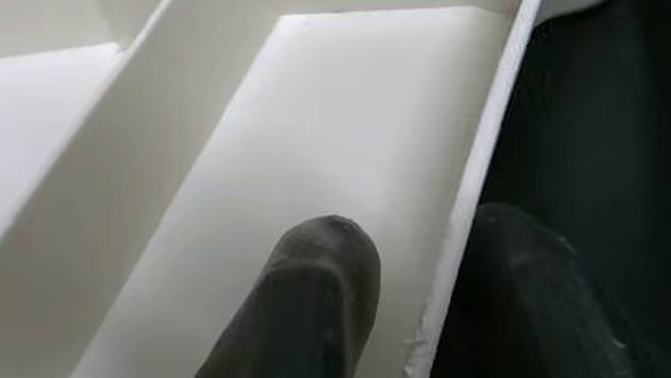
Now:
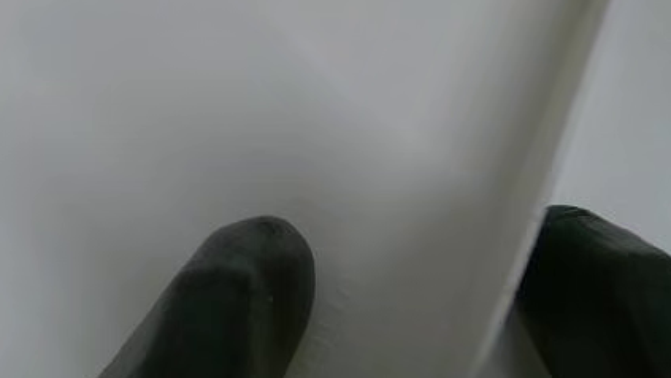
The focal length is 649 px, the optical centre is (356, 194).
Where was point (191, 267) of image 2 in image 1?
on the gripper
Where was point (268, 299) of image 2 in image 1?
on the gripper
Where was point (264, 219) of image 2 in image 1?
on the gripper
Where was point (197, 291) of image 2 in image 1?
on the gripper
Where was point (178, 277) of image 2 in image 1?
on the gripper
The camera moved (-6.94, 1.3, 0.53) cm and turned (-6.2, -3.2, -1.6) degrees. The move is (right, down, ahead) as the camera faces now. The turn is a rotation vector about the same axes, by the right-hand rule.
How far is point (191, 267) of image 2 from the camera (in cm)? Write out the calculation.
In image 1: it moves with the camera, so can't triangulate
Depth by eye ≈ 7.6 cm
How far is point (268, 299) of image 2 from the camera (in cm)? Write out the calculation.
In image 1: it moves with the camera, so can't triangulate
Depth by eye ≈ 7.8 cm
